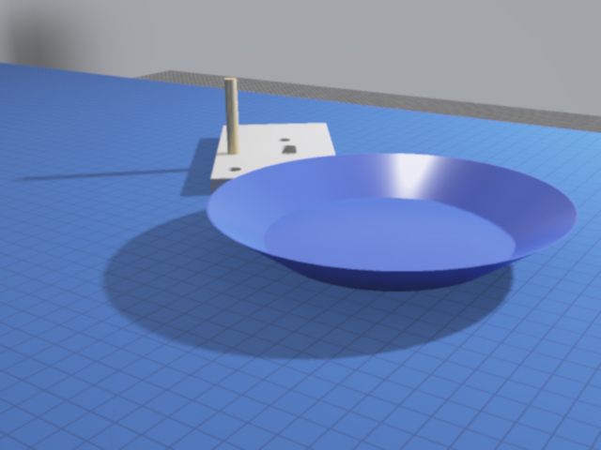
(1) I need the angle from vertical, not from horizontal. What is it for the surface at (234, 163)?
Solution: 89 degrees.
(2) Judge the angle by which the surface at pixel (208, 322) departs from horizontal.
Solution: 0 degrees.
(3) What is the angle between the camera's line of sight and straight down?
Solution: 70 degrees.
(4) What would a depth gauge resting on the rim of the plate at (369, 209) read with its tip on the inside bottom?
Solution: 2cm.
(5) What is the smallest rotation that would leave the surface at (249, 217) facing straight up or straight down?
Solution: 36 degrees.
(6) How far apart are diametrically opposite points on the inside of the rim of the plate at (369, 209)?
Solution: 20cm.
